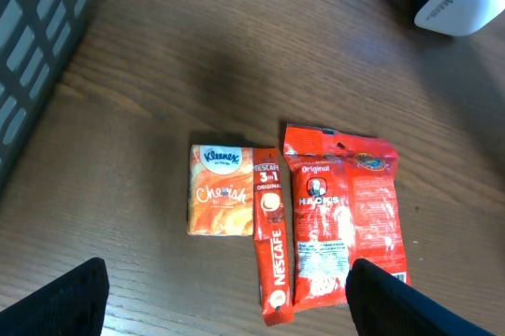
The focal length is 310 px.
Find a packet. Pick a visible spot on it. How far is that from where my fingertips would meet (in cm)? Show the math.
Where the fingertips would meet: pixel (221, 275), depth ≈ 9.5 cm
Packet: pixel (341, 163), depth ≈ 27.2 cm
Forward = object depth - fingertip depth = 27.2 - 9.5 = 17.7 cm
Right of the fingertips ≈ 10.6 cm
Down from the fingertips ≈ -3.8 cm
Straight-line distance = sqrt(forward^2 + right^2 + down^2) = sqrt(17.7^2 + 10.6^2 + (-3.8)^2) = 21.0 cm
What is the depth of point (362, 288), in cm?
8.7
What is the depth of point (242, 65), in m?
0.307
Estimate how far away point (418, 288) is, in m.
0.304
